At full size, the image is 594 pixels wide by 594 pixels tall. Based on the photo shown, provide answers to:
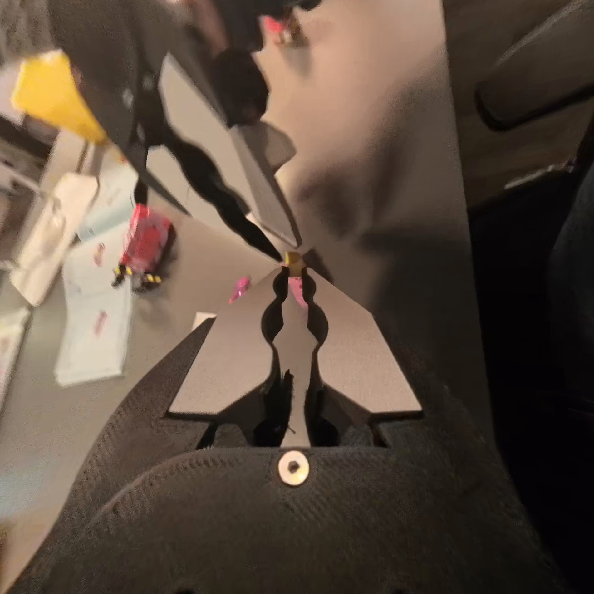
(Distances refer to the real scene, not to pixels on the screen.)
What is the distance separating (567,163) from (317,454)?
0.409 m

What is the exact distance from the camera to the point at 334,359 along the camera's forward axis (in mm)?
79

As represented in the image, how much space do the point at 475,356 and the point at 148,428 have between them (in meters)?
0.156

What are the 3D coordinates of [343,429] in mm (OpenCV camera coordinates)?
(14, 40, 75)

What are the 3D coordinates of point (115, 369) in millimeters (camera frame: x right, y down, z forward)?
(-193, 78, 269)

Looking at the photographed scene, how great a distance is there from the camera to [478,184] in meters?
0.816

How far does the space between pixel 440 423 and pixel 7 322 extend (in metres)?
0.632

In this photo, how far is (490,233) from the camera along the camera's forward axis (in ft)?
0.820

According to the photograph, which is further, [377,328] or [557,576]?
[377,328]

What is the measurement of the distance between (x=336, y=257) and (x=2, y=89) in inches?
210.69

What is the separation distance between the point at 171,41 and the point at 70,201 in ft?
1.567

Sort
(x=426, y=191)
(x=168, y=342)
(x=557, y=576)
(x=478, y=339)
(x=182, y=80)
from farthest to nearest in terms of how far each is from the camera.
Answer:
(x=168, y=342)
(x=426, y=191)
(x=478, y=339)
(x=182, y=80)
(x=557, y=576)

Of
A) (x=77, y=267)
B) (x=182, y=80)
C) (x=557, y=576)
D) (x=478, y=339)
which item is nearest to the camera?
(x=557, y=576)

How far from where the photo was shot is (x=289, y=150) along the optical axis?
0.156m

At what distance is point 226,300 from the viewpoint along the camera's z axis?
0.229 metres

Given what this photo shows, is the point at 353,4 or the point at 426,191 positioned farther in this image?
the point at 353,4

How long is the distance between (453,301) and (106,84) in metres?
0.228

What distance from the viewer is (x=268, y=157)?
0.468ft

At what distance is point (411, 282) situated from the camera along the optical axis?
164mm

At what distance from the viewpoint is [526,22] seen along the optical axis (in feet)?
2.786

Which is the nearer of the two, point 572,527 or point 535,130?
point 572,527

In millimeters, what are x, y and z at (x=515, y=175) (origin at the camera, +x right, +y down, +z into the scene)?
(673, -374, 772)

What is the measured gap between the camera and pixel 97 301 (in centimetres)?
31.6
